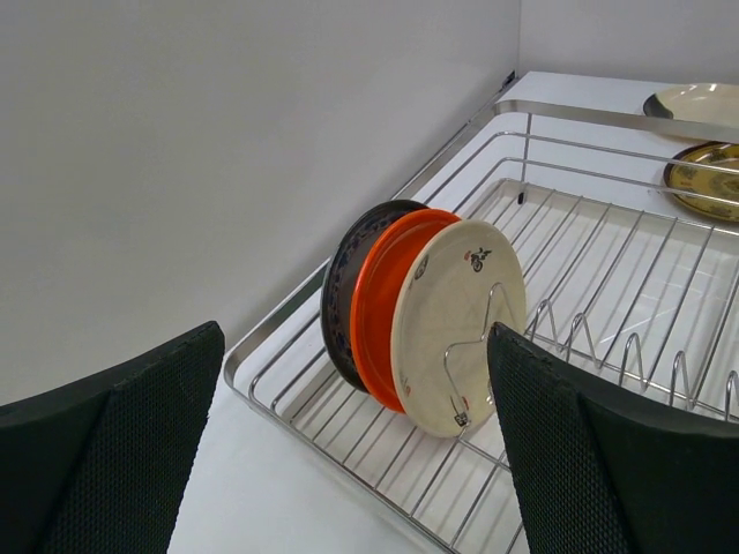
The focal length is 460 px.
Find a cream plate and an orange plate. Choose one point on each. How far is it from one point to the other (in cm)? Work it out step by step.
Cream plate: pixel (453, 276), depth ≈ 31.7 cm
Orange plate: pixel (386, 266), depth ≈ 29.4 cm
Gap in the image plane ≈ 4.8 cm
Depth gap = 31.7 − 29.4 = 2.3 cm
Total distance = √(gap in the image plane² + depth gap²) = √(4.8² + 2.3²) = 5.3 cm
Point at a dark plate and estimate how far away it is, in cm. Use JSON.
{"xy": [344, 266], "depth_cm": 29.9}
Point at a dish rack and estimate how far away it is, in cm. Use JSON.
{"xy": [632, 279], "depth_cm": 42.1}
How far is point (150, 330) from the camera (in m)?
0.405
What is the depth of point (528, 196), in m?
0.524
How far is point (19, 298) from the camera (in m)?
0.311
